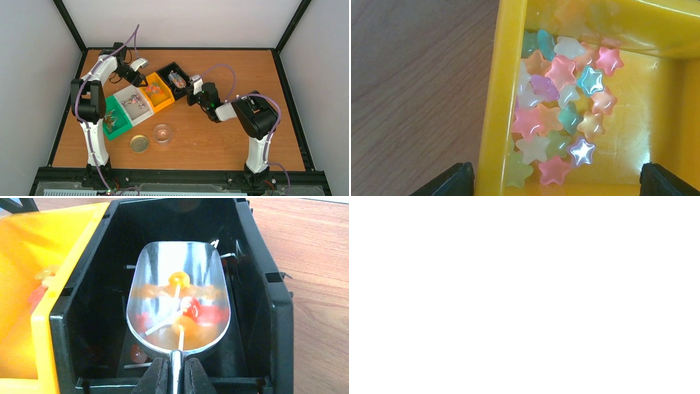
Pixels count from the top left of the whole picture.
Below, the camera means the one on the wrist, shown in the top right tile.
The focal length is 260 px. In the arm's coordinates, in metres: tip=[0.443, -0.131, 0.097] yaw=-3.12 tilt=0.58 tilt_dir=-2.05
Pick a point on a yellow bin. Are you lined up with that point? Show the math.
Yellow bin: pixel (659, 124)
Where the gripper would land: (525, 149)
Offset right in the image ≈ 0.108 m
Offset up in the image ≈ 0.011 m
Image right, in the arm's axes = (cos(yaw), sin(yaw)) = (cos(-3.12), sin(-3.12)) = (-1.000, -0.022)
Image up, in the arm's axes = (-sin(yaw), cos(yaw)) = (0.022, -1.000)
Move = offset right · image right + offset up · image up = 0.108 · (-1.000, -0.022) + 0.011 · (0.022, -1.000) = (-0.108, -0.013) m
New position = tip + move = (0.443, -0.131) + (-0.108, -0.013) = (0.335, -0.144) m
Distance to move = √((-0.108)² + (-0.013)²) = 0.109 m
Lined up (within 0.02 m)? 0.109 ≥ 0.02, so no
